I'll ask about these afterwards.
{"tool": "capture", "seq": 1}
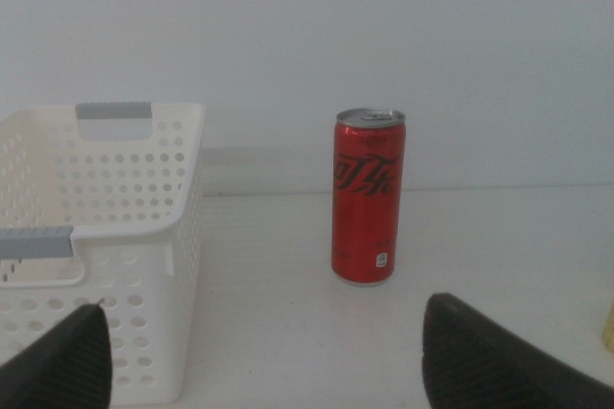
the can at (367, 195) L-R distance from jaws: 8.8 centimetres right
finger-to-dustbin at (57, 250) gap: 17.8 centimetres
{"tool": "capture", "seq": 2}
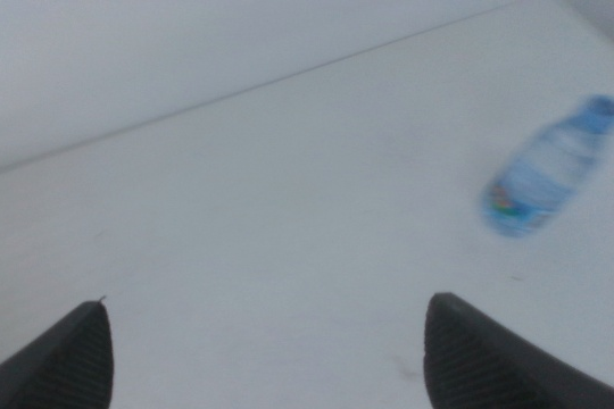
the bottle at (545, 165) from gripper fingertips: 40.4 centimetres
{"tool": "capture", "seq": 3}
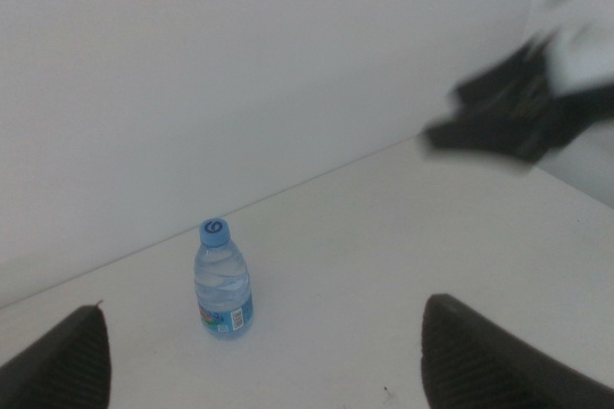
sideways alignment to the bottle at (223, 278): 3.2 centimetres left
